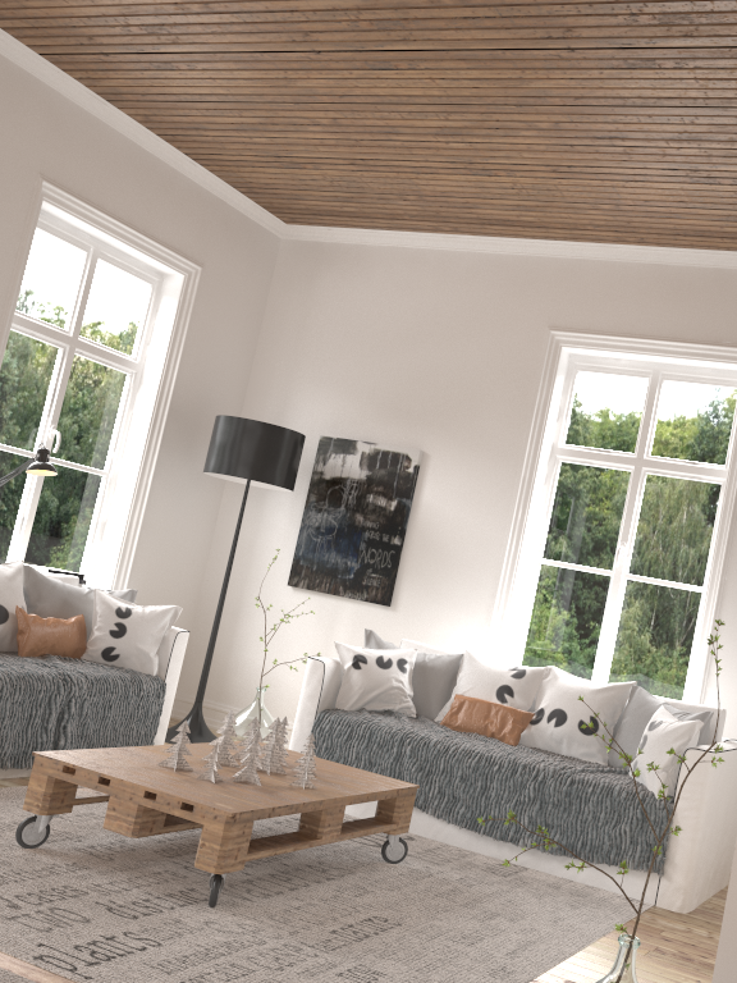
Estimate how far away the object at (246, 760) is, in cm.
379.9
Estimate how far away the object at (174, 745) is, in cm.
377.8
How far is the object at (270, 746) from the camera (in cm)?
404.4
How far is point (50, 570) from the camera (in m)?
5.851
